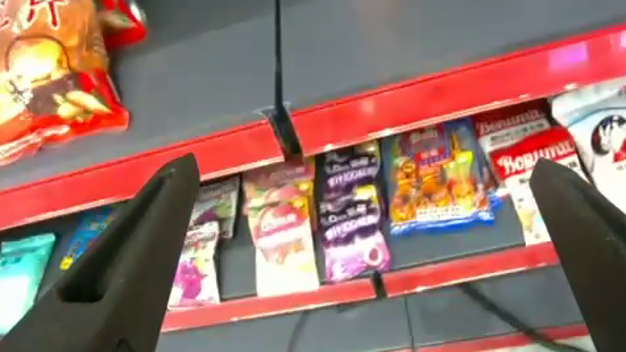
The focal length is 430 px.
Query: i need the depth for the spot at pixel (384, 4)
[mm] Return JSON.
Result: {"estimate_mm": 384}
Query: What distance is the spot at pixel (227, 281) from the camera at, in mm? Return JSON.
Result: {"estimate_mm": 745}
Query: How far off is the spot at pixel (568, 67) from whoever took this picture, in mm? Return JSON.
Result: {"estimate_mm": 303}
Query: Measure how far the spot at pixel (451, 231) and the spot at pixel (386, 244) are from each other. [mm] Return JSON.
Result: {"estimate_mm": 103}
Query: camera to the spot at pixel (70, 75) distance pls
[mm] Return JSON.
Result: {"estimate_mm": 416}
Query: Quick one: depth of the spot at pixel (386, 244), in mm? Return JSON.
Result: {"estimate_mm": 684}
